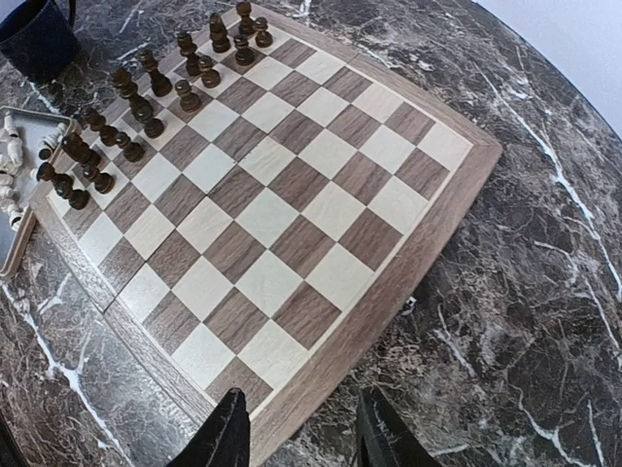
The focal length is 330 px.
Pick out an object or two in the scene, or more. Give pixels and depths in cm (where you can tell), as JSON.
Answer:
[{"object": "wooden board", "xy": [292, 195], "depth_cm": 21.6}, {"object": "dark blue mug", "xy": [39, 34]}]

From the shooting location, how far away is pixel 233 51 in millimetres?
260

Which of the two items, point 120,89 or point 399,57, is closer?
point 120,89

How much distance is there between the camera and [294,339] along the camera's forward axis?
18.9 centimetres

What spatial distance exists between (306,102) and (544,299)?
0.811ft

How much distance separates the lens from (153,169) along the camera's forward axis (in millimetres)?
228

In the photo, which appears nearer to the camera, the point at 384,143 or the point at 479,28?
the point at 384,143

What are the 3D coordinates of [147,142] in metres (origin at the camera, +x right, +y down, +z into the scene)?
(-0.121, -0.071, 0.235)

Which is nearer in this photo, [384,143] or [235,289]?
[235,289]

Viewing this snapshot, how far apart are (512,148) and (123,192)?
1.083 ft

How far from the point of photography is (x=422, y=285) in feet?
0.740

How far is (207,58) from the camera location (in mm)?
226

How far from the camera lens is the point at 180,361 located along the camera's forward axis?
0.187 m

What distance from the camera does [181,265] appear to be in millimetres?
205

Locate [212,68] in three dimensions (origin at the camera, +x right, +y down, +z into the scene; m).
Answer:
(-0.077, -0.141, 0.255)

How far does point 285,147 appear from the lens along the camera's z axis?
0.747 ft

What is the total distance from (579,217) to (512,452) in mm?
215

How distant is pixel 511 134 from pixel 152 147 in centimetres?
31.4
